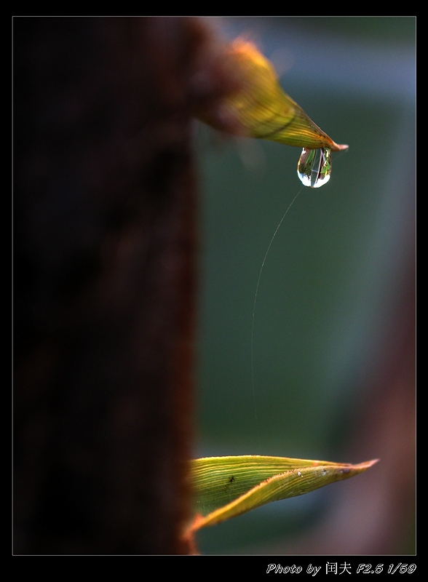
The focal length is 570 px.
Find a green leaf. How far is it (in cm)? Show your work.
Position in the image: (256, 483)
Edge pixels: (195, 493), (375, 461)
Span in the image = √((375 − 195)² + (493 − 461)²) = 183 px
Physical span ≈ 2.0 cm
Depth = focal length × physical span / span in the image = 570 × 2.0 / 183 = 6.2 cm
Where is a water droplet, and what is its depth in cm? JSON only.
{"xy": [314, 166], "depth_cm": 7.5}
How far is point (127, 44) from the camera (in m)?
0.057
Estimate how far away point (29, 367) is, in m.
0.055
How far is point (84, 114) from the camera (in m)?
0.056
